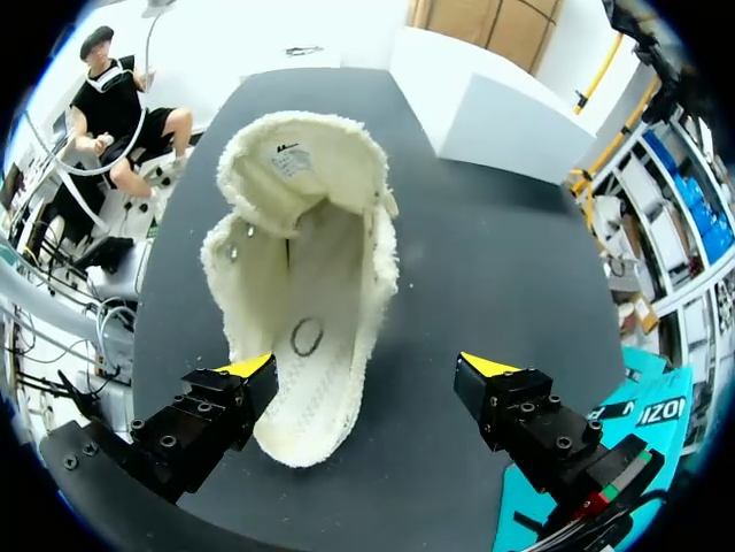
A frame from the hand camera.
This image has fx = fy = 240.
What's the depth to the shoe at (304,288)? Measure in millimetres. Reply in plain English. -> Seen from the camera, the shoe at (304,288) lies at a depth of 193 mm.
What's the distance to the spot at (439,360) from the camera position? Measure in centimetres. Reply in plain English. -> The distance between the lens and the spot at (439,360) is 19.3 cm.
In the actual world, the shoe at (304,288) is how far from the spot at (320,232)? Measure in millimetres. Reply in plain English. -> The direct distance between the shoe at (304,288) and the spot at (320,232) works out to 55 mm.
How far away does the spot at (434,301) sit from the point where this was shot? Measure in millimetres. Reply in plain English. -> The spot at (434,301) has a depth from the camera of 214 mm.
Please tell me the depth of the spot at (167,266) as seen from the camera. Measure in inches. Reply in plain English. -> The spot at (167,266) lies at roughly 7.4 in from the camera.
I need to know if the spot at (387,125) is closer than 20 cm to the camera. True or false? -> False.
